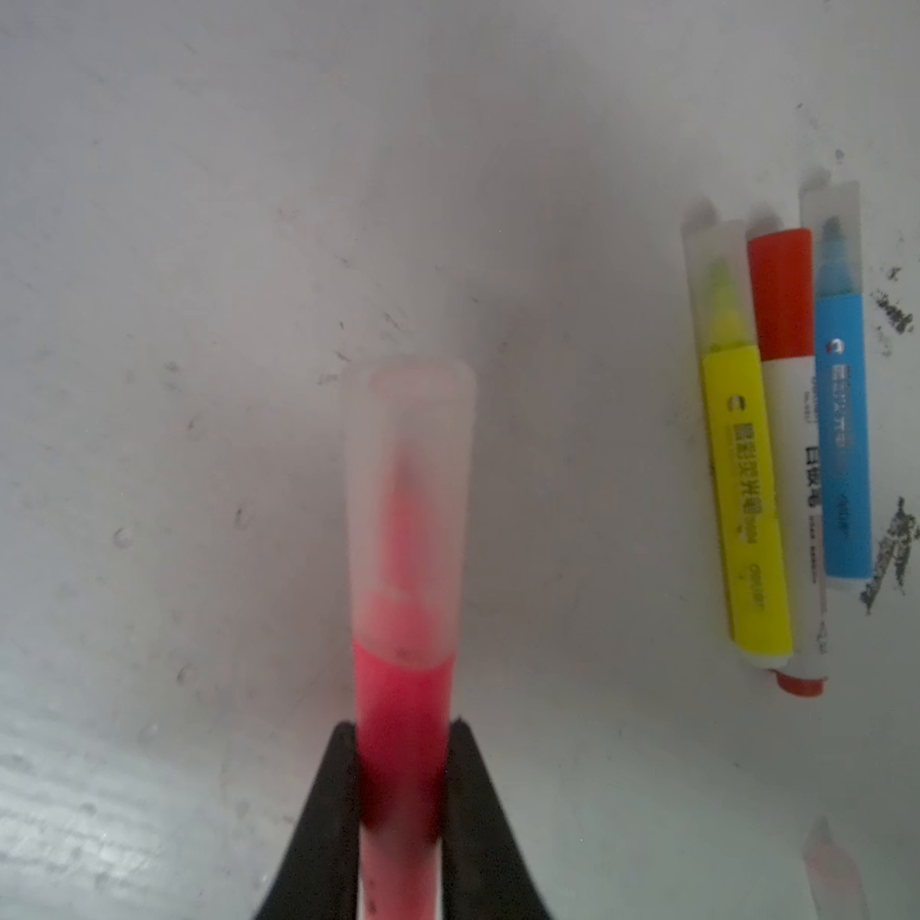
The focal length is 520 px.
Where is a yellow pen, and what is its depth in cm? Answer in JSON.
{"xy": [713, 247], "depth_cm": 15.9}
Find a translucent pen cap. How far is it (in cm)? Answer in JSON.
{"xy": [723, 314], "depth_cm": 15.9}
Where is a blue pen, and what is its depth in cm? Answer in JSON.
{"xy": [830, 205], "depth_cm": 17.9}
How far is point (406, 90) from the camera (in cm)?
12.8
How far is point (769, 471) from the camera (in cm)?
16.1
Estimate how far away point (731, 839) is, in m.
0.177
